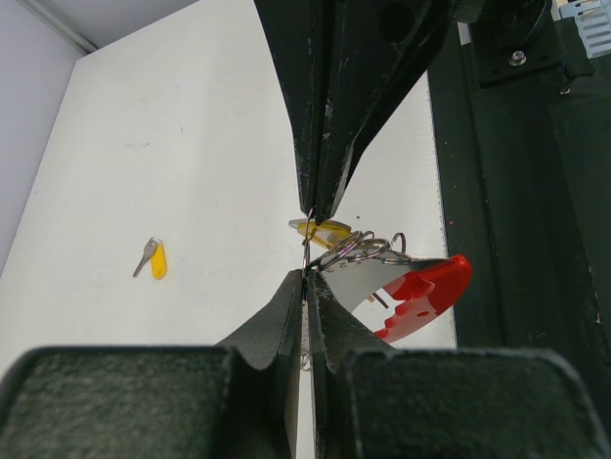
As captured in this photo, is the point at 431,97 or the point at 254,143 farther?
the point at 254,143

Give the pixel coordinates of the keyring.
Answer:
(361, 251)

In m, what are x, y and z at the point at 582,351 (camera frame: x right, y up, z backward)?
(0.191, -0.084, -0.259)

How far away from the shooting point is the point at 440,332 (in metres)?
0.31

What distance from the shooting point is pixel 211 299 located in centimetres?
42.1

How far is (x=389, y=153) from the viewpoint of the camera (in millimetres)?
390

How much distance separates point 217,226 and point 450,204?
26.1 centimetres

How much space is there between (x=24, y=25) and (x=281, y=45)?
87.4 centimetres

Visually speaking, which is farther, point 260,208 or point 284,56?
point 260,208

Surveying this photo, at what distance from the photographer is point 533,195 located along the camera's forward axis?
311 mm

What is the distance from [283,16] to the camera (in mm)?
95

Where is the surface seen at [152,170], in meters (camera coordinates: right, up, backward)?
(-0.221, 0.084, -0.554)

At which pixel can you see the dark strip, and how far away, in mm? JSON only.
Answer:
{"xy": [502, 239], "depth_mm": 311}

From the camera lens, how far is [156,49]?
0.68 m

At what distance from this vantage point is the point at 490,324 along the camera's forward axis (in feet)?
0.96

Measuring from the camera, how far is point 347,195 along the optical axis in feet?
1.29

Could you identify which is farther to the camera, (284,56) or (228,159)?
(228,159)

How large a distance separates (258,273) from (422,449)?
1.258 feet

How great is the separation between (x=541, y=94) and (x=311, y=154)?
0.31 meters
